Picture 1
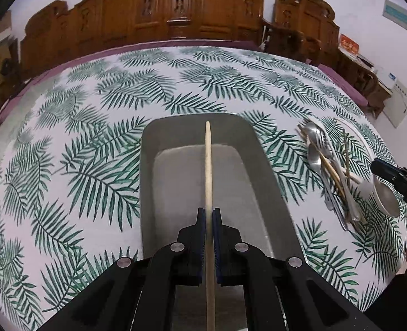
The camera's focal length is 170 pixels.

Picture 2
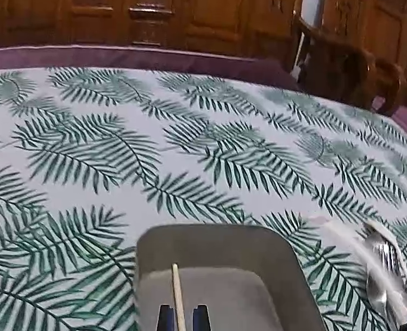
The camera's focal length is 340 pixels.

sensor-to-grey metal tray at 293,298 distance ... 9.3 in.
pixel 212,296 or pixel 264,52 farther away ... Pixel 264,52.
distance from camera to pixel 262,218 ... 14.0 in.
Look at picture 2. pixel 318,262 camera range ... 12.5 in.
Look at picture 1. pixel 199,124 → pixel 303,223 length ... 7.0 in.
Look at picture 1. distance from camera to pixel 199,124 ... 8.0 in.
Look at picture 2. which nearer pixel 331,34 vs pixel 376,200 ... Pixel 376,200.
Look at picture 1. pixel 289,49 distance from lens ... 26.1 in.
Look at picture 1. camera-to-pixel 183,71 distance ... 14.8 in.
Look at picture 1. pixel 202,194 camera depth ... 7.5 in.
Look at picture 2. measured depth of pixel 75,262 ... 10.2 in.
